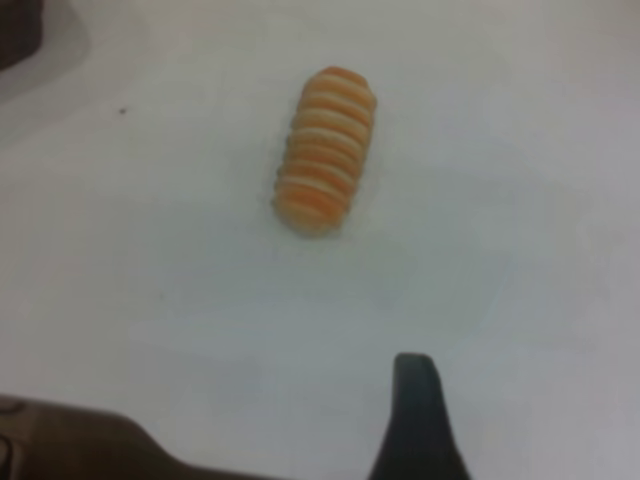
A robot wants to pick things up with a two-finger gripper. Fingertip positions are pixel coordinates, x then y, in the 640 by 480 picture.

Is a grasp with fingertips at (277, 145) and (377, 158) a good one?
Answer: Yes

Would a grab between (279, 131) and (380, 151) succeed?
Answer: Yes

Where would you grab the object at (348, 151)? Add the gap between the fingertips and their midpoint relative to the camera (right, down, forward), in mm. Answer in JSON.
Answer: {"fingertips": [[275, 144], [377, 165]], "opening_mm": 85, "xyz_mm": [9, -73, 491]}

